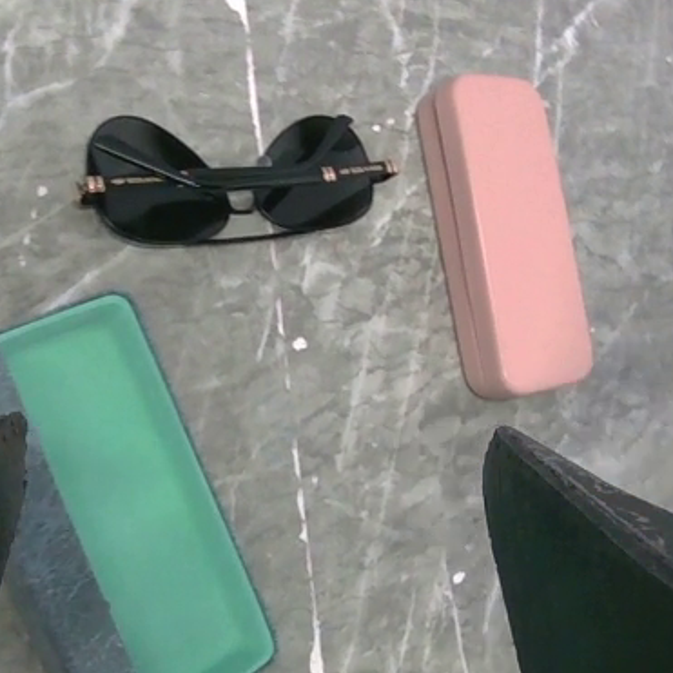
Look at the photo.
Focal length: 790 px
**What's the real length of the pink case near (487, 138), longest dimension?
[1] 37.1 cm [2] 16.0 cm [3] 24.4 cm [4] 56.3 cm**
2

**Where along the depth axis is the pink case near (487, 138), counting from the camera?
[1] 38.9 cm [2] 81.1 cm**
1

